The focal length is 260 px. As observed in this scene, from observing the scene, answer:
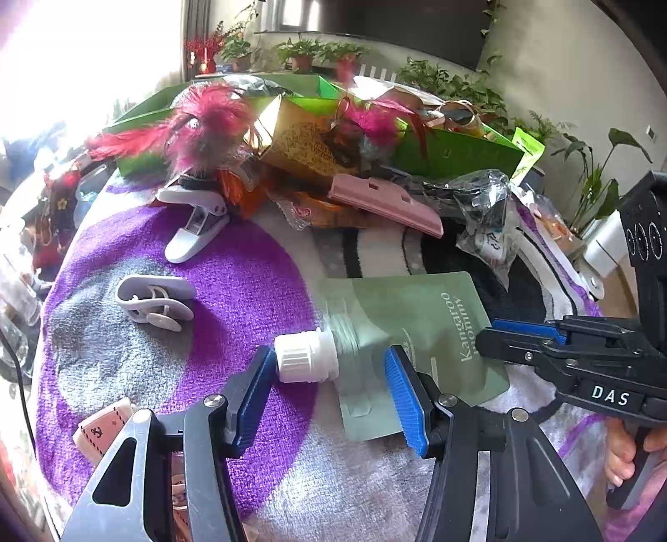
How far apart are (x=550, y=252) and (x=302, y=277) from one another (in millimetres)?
317

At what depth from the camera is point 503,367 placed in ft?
0.45

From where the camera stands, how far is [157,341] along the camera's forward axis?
124 mm

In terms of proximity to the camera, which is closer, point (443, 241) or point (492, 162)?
point (443, 241)

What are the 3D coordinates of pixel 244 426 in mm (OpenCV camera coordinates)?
(-26, 42, 66)

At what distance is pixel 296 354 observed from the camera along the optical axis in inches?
4.50

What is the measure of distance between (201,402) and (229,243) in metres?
0.13

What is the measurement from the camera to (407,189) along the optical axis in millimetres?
214

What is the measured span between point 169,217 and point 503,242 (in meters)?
0.30

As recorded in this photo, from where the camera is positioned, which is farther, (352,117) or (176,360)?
(352,117)

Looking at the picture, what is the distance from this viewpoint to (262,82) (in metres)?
0.26

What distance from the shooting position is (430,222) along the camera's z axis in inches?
7.72

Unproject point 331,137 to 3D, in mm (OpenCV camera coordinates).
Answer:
(0, -115, 178)

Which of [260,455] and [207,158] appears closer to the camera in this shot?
[260,455]

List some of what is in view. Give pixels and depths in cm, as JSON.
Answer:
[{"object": "white screw cap", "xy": [307, 361], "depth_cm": 11.4}, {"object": "pink clip", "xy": [386, 204], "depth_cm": 18.9}, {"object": "flat green pouch", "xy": [421, 317], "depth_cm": 14.1}, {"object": "back before green trays", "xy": [459, 154], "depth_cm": 25.9}]

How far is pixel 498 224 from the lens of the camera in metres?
0.19

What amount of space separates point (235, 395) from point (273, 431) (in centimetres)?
4.9

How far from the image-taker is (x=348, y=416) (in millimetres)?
117
